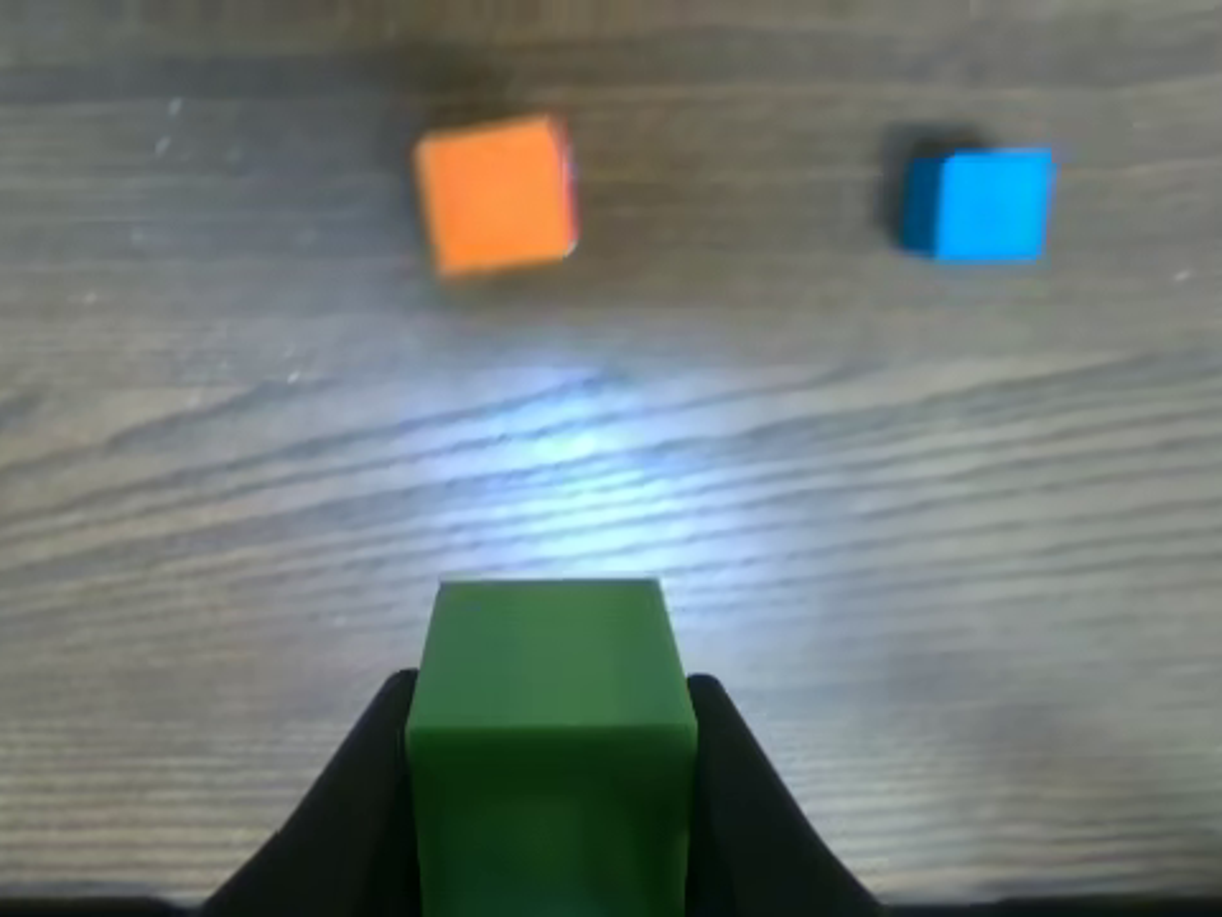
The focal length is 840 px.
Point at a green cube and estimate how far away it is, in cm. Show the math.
Position in the image: (553, 727)
Endpoints: (408, 748), (693, 748)
Span in pixels = 693 - 408 = 285 px
True span ~ 2.6 cm
Distance = focal length * true span / span in pixels = 840 * 2.6 / 285 = 7.7 cm
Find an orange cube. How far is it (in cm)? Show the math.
Position in the image: (492, 166)
Endpoints: (487, 126), (510, 266)
Span in pixels = sqrt((510 - 487)**2 + (266 - 126)**2) = 142 px
True span ~ 3.0 cm
Distance = focal length * true span / span in pixels = 840 * 3.0 / 142 = 17.7 cm
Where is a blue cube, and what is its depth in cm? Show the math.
Position in the image: (978, 192)
Endpoints: (978, 151), (978, 261)
Span in pixels = 261 - 151 = 110 px
True span ~ 2.7 cm
Distance = focal length * true span / span in pixels = 840 * 2.7 / 110 = 20.6 cm
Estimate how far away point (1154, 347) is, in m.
0.244
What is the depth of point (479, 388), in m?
0.255
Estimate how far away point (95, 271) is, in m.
0.248
